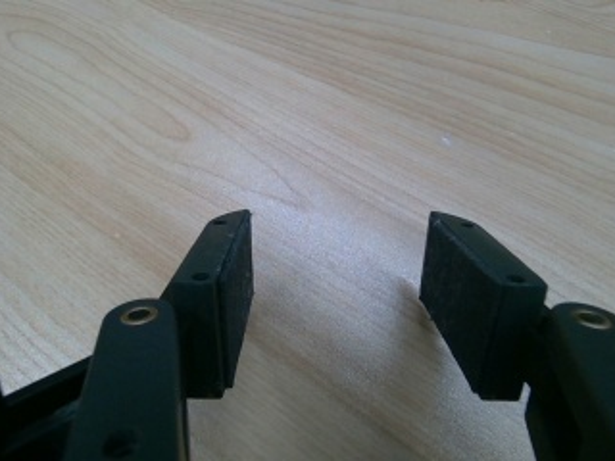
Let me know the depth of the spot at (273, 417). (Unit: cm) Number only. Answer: 9.8
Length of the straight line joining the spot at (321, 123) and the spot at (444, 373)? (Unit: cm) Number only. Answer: 8.8
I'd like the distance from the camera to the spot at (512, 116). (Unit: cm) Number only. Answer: 14.5
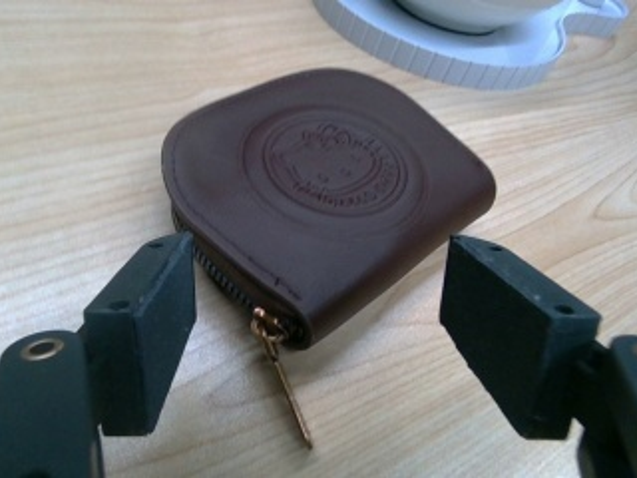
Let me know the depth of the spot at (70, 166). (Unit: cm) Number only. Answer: 15.1
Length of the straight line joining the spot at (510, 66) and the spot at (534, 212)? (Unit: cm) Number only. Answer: 10.1
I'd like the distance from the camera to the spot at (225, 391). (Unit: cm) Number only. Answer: 12.0
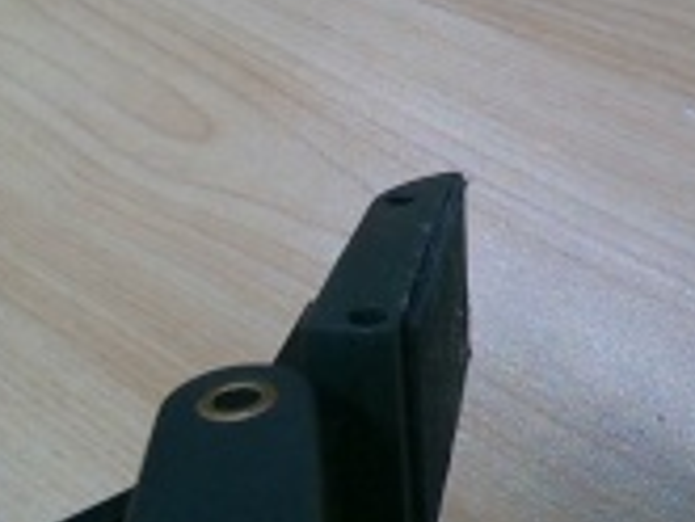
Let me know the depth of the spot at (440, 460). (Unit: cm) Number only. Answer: 8.5
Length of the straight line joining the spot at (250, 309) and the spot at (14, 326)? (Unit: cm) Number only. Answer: 3.8
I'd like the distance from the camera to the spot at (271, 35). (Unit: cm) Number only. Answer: 18.7
